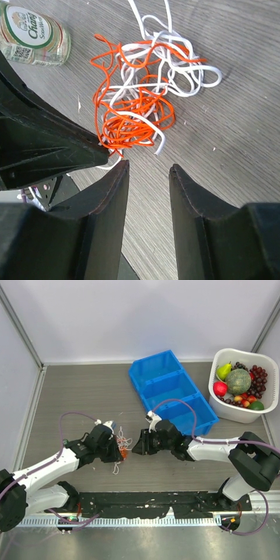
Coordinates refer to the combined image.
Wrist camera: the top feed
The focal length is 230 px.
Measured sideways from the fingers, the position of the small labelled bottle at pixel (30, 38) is 14.0 centimeters to the left.
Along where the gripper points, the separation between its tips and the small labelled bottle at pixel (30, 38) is 17.5 centimeters.
